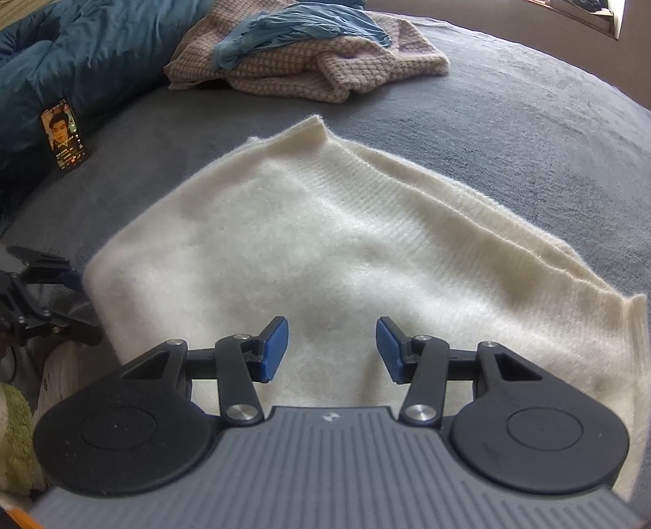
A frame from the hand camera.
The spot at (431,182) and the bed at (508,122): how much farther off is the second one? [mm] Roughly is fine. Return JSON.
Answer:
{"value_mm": 75}
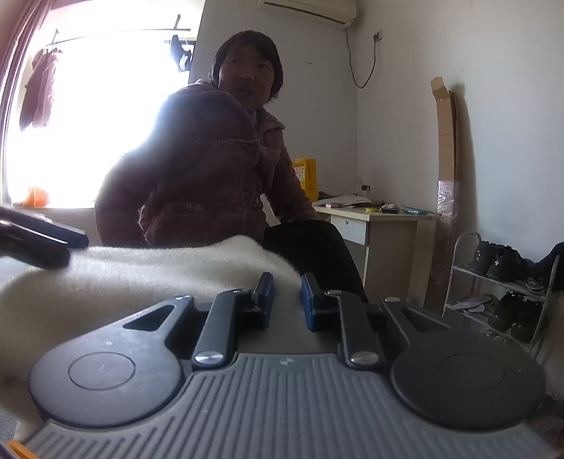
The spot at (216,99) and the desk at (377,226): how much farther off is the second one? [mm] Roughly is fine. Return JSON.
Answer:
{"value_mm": 764}
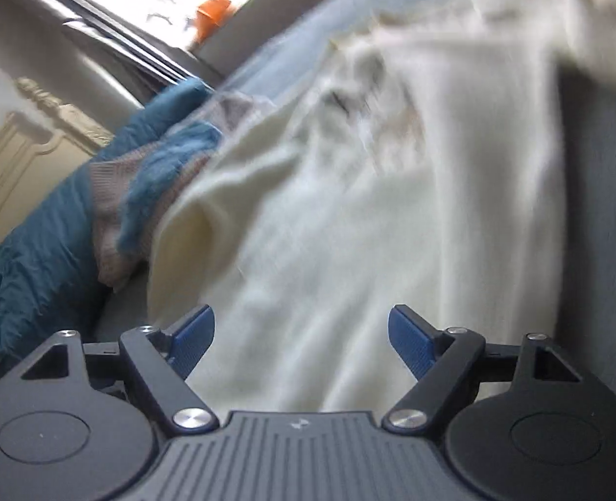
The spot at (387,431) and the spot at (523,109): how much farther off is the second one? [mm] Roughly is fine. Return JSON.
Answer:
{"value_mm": 172}
